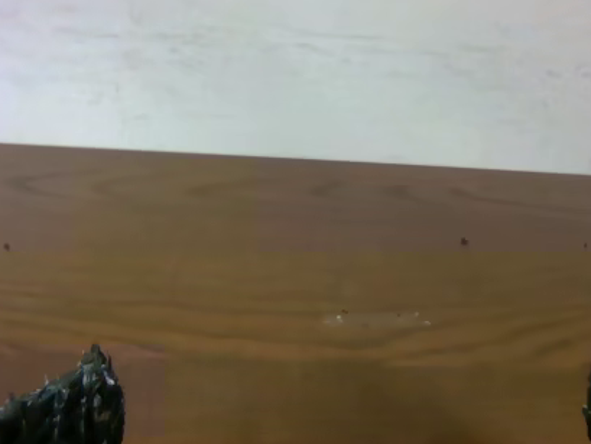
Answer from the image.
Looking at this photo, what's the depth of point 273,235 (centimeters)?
45.8

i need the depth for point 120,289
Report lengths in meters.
0.388

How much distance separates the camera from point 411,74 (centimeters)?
55.6

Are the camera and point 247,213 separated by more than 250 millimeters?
Yes.

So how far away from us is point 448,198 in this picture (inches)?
20.8

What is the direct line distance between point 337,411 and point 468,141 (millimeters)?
428

